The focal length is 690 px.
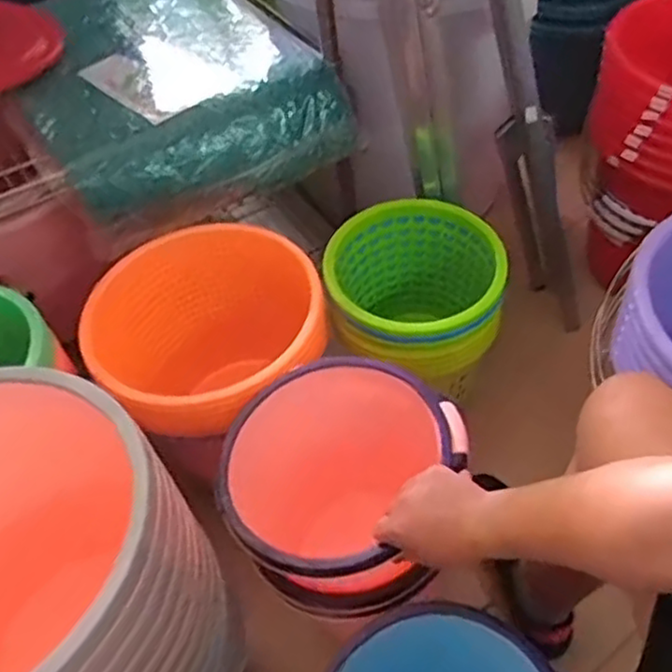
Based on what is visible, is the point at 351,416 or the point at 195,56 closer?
the point at 351,416

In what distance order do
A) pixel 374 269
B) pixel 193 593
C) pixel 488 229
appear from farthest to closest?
pixel 374 269 > pixel 488 229 > pixel 193 593

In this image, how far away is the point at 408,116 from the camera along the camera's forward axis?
3.209 ft

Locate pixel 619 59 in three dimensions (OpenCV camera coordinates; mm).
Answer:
(416, -406, 950)

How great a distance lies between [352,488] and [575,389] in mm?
557

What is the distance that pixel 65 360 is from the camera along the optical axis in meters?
0.86

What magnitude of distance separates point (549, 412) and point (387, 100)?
2.099 feet

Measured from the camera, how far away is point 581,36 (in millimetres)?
1300

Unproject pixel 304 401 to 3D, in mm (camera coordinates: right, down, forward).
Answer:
(-34, 77, 848)

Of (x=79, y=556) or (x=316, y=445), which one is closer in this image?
(x=79, y=556)

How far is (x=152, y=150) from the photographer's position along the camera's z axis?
93.4 cm

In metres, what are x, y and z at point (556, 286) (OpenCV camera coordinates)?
(0.416, -0.093, 1.257)

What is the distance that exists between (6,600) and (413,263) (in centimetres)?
66.0

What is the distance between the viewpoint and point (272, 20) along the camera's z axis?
3.602 feet

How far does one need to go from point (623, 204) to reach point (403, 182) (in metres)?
0.39

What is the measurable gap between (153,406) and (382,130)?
608 millimetres

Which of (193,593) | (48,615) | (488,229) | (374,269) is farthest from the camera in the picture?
(374,269)

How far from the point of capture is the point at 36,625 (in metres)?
0.71

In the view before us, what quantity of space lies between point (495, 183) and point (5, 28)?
2.836ft

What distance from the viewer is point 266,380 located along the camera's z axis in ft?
2.75

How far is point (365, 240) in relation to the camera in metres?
1.04

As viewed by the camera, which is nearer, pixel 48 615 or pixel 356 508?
pixel 48 615

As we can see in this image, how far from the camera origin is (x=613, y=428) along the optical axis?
1.842 feet
